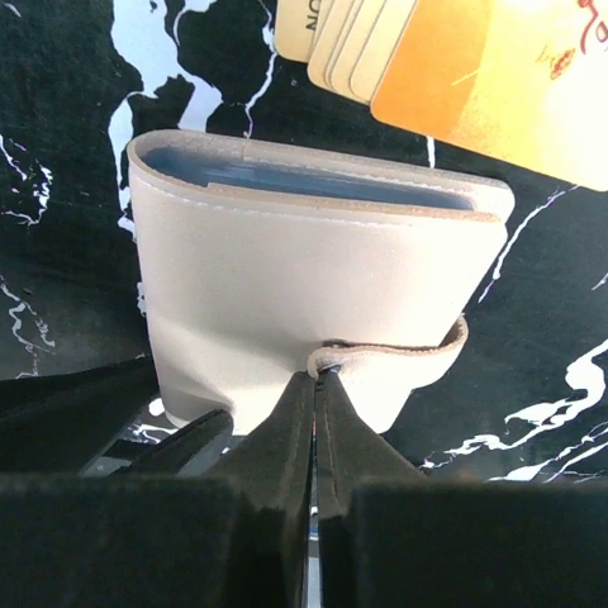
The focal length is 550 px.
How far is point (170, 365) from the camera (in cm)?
15.1
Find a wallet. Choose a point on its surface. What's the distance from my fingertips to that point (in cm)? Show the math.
Where the fingertips would meet: pixel (314, 380), depth: about 14.9 cm
Wallet: pixel (318, 252), depth: about 11.2 cm
Ahead = object depth - fingertip depth = 11.2 - 14.9 = -3.7 cm
Right of the fingertips: about 0.1 cm
Down from the fingertips: about -3.1 cm
Distance = sqrt(ahead^2 + right^2 + down^2) = sqrt((-3.7)^2 + 0.1^2 + (-3.1)^2) = 4.8 cm
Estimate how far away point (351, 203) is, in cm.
10.6
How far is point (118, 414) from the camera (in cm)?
16.7
